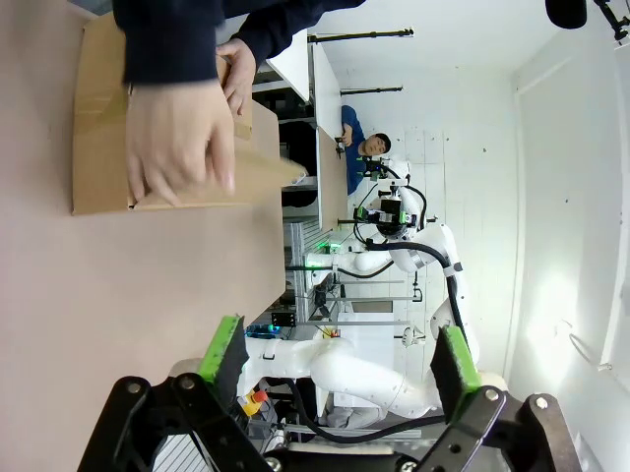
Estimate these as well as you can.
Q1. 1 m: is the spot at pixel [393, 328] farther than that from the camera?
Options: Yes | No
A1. Yes

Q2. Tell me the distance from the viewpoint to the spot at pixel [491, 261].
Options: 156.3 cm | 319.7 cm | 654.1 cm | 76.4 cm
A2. 319.7 cm

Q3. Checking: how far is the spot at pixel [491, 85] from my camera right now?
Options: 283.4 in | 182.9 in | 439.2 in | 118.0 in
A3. 118.0 in

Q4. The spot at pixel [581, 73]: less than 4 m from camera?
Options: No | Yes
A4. Yes

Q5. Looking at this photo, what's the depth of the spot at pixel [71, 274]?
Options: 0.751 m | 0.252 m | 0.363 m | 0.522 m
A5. 0.363 m

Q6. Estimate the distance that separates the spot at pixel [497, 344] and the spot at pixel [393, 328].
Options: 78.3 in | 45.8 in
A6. 78.3 in

